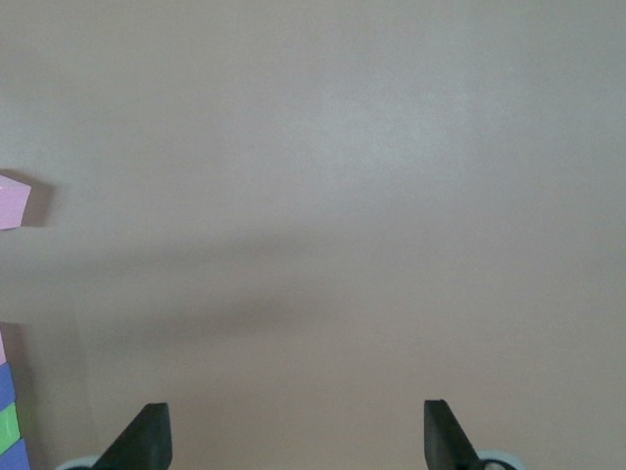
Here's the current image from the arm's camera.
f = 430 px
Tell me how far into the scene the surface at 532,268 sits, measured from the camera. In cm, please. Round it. About 62 cm from the camera.
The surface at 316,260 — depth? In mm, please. It's about 616 mm away.
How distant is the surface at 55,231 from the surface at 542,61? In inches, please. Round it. Estimated: 28 in.
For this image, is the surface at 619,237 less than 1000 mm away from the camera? Yes.
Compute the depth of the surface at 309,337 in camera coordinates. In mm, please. Close to 630 mm.
